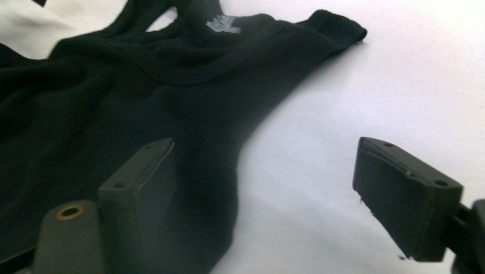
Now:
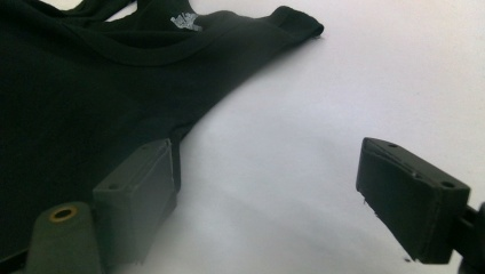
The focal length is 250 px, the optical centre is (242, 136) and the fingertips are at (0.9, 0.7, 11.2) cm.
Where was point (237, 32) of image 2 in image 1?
[277, 41]
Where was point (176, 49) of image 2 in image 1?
[218, 64]
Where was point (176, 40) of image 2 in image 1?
[217, 55]
